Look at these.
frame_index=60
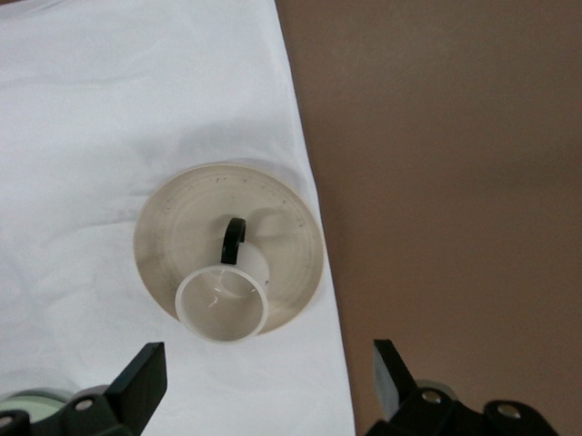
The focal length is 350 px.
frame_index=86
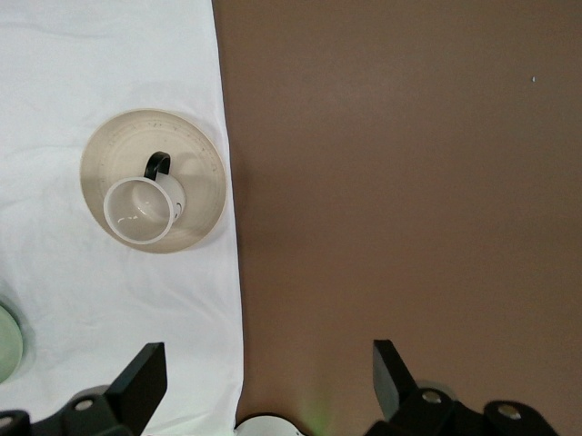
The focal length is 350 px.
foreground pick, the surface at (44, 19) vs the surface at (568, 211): the surface at (44, 19)
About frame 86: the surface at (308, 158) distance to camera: 0.561 m
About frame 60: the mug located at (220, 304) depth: 0.445 m
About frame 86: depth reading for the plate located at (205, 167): 0.555 m
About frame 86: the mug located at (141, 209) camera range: 0.570 m
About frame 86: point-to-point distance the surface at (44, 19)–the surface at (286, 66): 0.355 m
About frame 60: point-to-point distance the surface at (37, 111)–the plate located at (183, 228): 0.206 m
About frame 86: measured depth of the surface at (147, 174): 0.485 m
